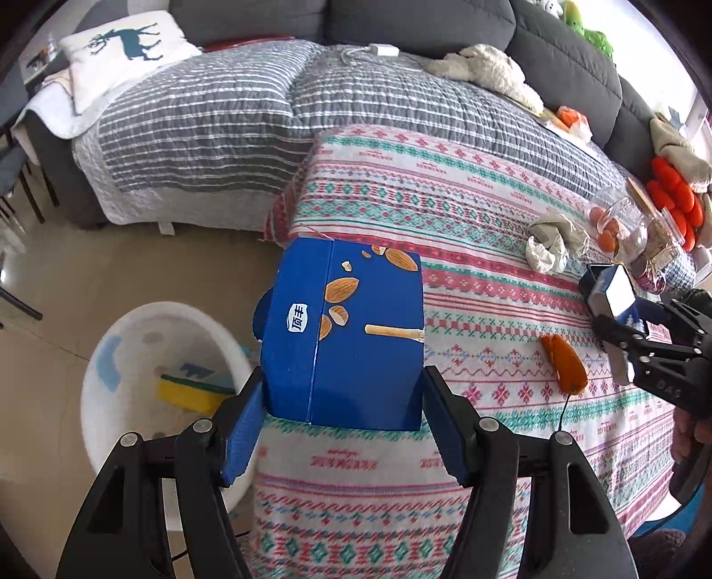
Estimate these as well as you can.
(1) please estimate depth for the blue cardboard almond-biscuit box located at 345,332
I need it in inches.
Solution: Roughly 4.6 in.
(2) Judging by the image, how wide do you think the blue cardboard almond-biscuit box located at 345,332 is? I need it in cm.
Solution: Best guess: 7.1 cm.
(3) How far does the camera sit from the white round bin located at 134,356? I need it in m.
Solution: About 0.209 m.
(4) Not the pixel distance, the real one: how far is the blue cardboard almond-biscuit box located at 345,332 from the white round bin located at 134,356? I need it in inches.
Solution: Around 9.4 in.
